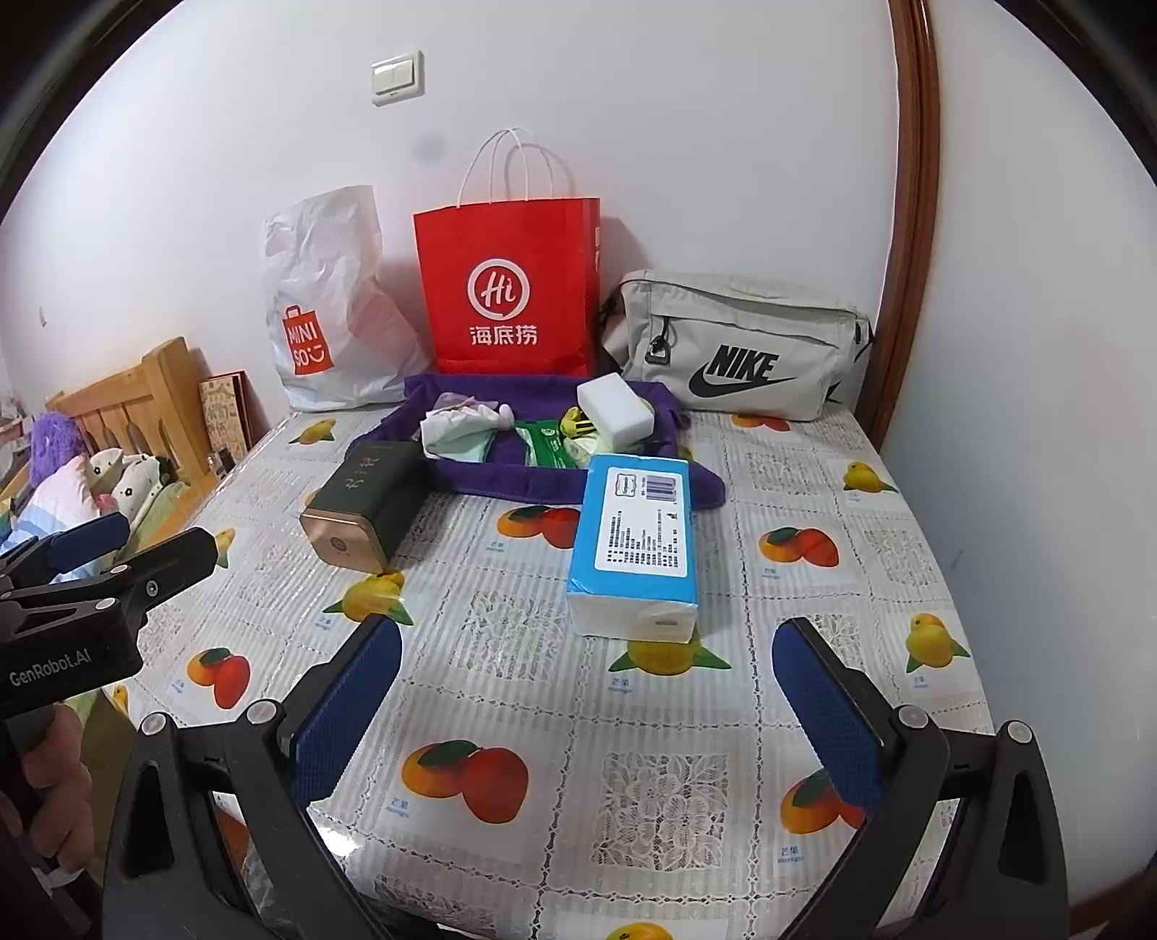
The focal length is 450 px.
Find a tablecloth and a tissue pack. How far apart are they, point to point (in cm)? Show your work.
Tablecloth: at (651, 780), depth ≈ 23.2 cm
Tissue pack: at (637, 535), depth ≈ 32.5 cm
Difference in the image plane ≈ 14.7 cm
Depth difference = 32.5 − 23.2 = 9.3 cm
Total distance = √(difference in the image plane² + depth difference²) = √(14.7² + 9.3²) = 17.4 cm
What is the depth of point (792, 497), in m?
0.448
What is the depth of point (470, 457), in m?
0.477
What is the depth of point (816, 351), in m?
0.521
